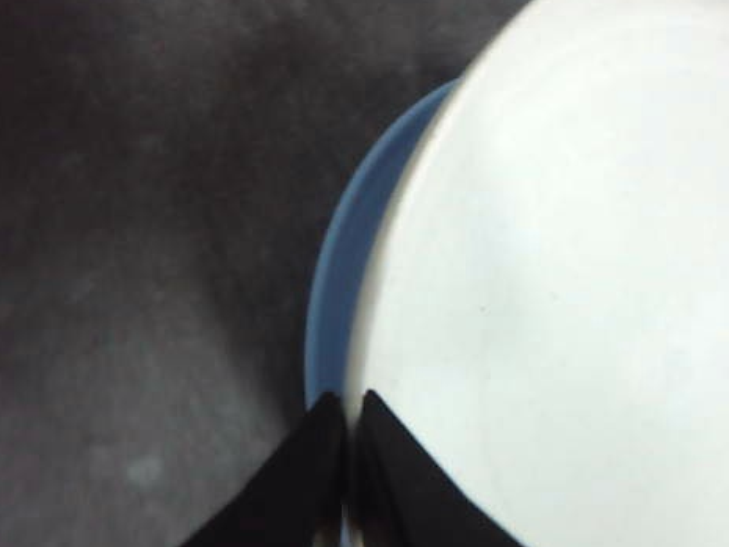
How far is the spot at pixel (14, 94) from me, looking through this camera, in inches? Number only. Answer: 7.5
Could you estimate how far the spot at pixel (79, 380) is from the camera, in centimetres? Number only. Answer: 19.0
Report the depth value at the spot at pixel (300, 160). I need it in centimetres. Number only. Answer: 22.5
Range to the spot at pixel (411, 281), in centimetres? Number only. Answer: 13.2
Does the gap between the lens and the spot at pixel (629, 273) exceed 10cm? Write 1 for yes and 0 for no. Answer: 1
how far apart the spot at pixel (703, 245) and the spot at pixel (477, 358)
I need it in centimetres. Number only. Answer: 7.2
